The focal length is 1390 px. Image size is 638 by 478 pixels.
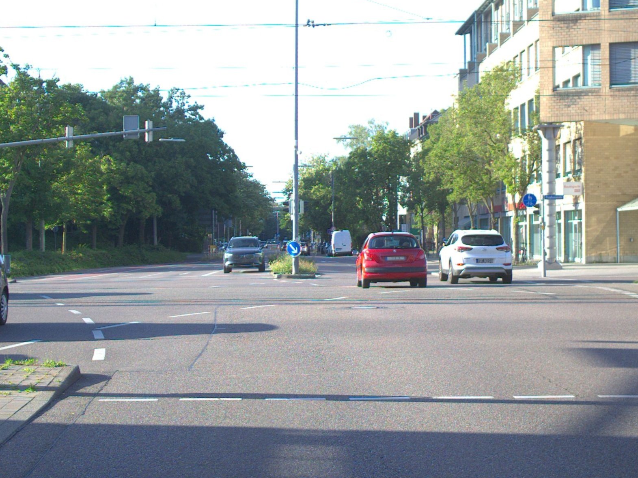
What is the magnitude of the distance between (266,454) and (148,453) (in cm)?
77

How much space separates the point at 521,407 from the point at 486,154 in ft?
212

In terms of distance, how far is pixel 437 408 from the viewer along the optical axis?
11310 millimetres

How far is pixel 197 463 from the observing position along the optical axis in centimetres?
880

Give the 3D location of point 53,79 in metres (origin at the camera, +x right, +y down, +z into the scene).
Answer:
(-14.49, -8.68, 75.90)

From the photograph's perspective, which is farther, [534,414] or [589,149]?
[589,149]

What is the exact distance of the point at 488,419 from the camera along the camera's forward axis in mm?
10673

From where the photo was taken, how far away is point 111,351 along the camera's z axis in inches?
644

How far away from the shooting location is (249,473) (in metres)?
8.33

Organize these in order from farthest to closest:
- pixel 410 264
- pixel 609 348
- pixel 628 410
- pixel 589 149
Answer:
pixel 589 149, pixel 410 264, pixel 609 348, pixel 628 410

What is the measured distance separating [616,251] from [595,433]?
2603 inches

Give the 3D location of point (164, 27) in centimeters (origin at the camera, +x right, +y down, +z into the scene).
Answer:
(-311, -424, 2796)

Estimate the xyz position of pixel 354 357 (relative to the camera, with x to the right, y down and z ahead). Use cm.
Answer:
(39, 130, 1535)

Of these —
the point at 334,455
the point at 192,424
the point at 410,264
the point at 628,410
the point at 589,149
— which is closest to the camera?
the point at 334,455

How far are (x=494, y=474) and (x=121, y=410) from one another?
12.8 ft

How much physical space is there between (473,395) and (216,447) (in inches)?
136

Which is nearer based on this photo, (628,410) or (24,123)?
(628,410)

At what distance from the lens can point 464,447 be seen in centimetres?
939

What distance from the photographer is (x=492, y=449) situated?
9205 mm

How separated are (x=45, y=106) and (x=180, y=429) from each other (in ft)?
226

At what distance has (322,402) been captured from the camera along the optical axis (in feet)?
38.3

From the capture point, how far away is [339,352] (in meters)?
15.8

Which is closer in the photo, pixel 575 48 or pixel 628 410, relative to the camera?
pixel 628 410
